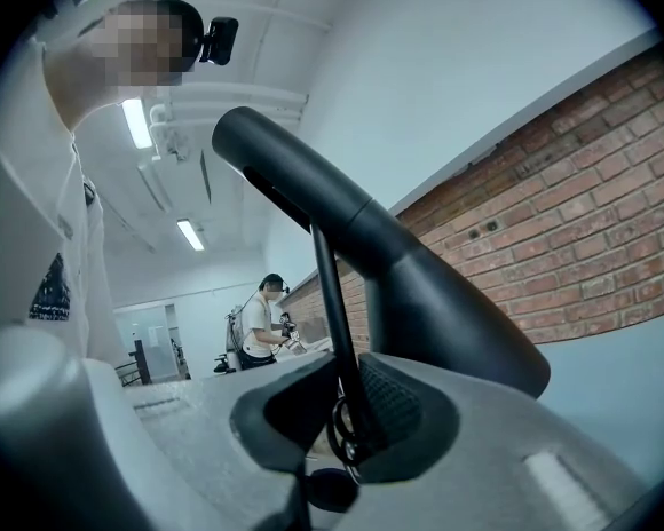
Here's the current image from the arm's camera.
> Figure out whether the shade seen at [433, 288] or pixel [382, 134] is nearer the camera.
the shade seen at [433, 288]
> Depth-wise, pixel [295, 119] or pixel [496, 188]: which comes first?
pixel [496, 188]
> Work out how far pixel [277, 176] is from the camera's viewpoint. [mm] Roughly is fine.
110 millimeters
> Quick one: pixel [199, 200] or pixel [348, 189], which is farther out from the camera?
pixel [199, 200]
